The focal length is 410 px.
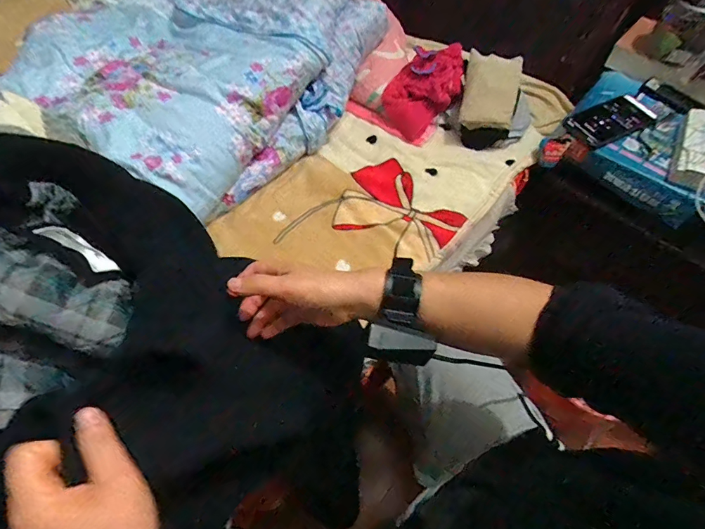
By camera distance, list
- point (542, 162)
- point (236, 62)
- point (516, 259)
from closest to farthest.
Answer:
point (236, 62)
point (542, 162)
point (516, 259)

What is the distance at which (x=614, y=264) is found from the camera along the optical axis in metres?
0.818

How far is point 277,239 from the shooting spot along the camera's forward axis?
698mm

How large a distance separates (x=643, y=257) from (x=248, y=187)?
731 millimetres

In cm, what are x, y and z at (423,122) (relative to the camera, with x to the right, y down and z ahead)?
(13.5, -26.8, 77.8)

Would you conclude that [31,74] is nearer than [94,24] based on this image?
Yes

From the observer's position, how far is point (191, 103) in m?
0.634

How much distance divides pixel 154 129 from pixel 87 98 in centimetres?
11.0

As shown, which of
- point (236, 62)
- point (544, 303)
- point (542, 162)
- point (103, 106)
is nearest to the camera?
point (544, 303)

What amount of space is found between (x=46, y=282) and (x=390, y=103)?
641mm

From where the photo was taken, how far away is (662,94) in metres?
0.739

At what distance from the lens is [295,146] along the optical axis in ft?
2.493

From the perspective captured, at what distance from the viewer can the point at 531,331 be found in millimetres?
402

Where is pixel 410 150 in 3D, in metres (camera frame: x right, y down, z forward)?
(0.112, -0.217, 0.787)

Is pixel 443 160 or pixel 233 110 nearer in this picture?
pixel 233 110

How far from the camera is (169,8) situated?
82.7 cm

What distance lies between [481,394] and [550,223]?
423 mm

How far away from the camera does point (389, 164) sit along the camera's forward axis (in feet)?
2.567

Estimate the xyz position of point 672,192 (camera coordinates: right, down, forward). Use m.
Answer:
(0.507, -0.114, 0.642)

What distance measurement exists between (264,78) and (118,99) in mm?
216

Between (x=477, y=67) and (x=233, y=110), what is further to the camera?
(x=477, y=67)

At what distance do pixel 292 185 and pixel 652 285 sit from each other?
69.6cm

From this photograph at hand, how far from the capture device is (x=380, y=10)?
0.775 metres
